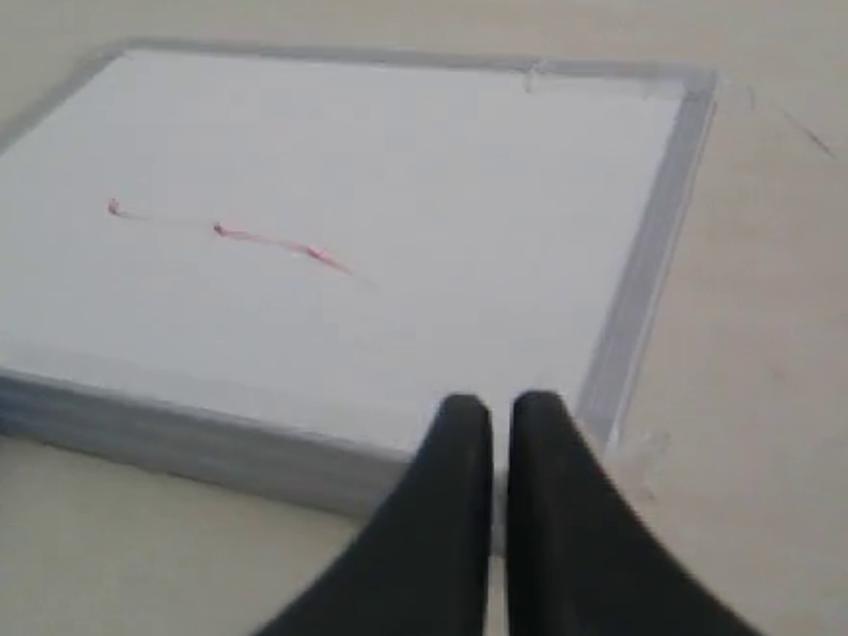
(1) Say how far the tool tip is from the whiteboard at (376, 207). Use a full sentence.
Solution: The gap from the gripper tips to the whiteboard at (376, 207) is around 360 mm.
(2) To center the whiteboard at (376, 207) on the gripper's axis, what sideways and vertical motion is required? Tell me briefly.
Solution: You'd move 60 mm left and 95 mm down.
